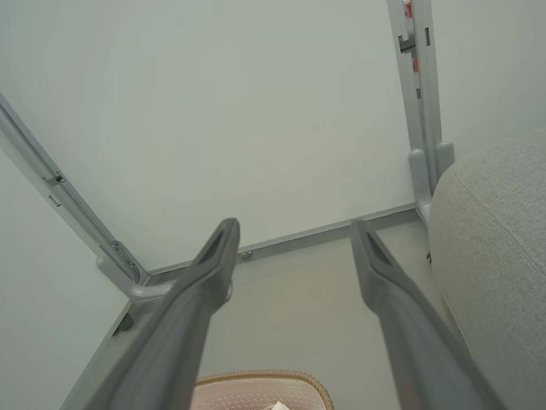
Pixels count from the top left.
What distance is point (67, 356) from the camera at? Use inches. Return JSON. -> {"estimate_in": 25.5}
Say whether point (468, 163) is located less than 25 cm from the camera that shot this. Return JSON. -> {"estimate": false}
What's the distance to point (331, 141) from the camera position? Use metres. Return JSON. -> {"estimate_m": 0.659}
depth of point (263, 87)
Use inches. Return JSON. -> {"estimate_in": 24.2}
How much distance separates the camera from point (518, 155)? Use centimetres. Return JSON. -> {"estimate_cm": 31.7}
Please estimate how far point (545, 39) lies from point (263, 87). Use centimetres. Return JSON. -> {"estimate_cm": 57.1}
